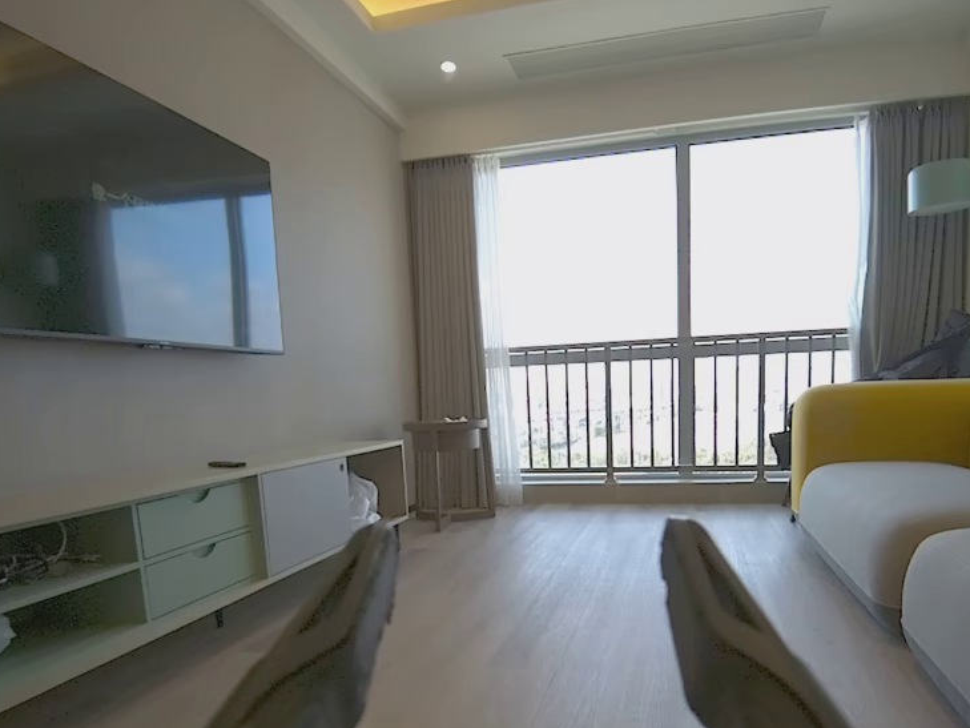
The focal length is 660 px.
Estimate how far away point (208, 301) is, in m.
2.079
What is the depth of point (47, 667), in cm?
129.0
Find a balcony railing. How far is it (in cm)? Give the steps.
Pixel: (606, 393)
Opposite edges: (678, 340), (686, 474)
Size in pixels = √((686 - 678)² + (474 - 340)²) = 134 px
Physical size ≈ 73.0 cm
Depth = focal length · physical size / size in pixels = 660 · 73.0 / 134 = 359.6 cm
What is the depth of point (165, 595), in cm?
158.4
